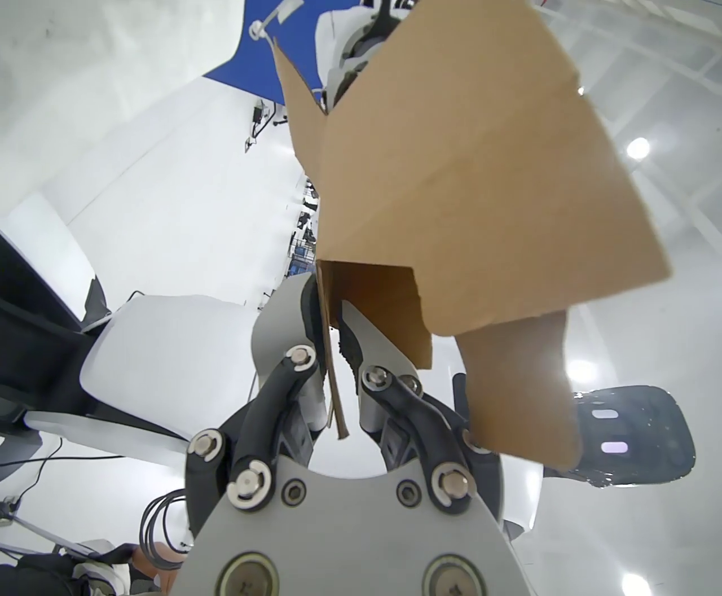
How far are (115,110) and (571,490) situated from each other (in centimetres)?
540.7

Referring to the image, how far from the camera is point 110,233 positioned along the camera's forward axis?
117.0cm

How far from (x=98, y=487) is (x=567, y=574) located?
17.575 ft

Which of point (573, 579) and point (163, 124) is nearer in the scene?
point (163, 124)

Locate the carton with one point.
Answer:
[479, 186]

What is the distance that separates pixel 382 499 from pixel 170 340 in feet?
1.17

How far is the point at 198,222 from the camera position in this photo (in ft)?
6.63

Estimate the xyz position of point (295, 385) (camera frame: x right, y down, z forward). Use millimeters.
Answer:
(-17, 25, 83)

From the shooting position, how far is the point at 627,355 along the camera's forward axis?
136.12 inches

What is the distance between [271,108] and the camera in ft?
9.20

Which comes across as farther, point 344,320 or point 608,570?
point 608,570

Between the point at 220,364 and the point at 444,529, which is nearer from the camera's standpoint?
the point at 444,529

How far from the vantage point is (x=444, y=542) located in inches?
2.03

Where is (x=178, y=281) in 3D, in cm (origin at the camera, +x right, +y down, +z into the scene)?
(-130.0, -18.0, 198.6)

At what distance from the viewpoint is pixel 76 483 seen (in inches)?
47.49

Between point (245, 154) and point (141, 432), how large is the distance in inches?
112.92

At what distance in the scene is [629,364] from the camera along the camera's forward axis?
11.222 ft

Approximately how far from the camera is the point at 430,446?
0.07 m
